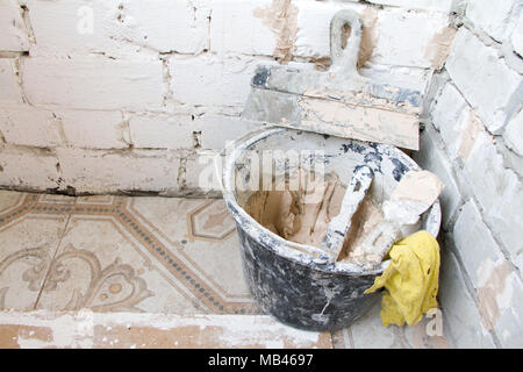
Question: If you stretched a string from the trowel at (336,95) straight to the bucket rim at (277,240), how long would it be?
Answer: 286 millimeters

Question: What's the straight distance from the whitewashed brick at (93,83) over to the crumpled yellow cloth at (409,280)?
Answer: 636 millimeters

Question: between the bucket rim at (277,240) and the whitewashed brick at (93,83) which is further from camera
Answer: the whitewashed brick

Question: Say the depth of the crumpled yellow cloth at (409,280).
Answer: 717 millimeters

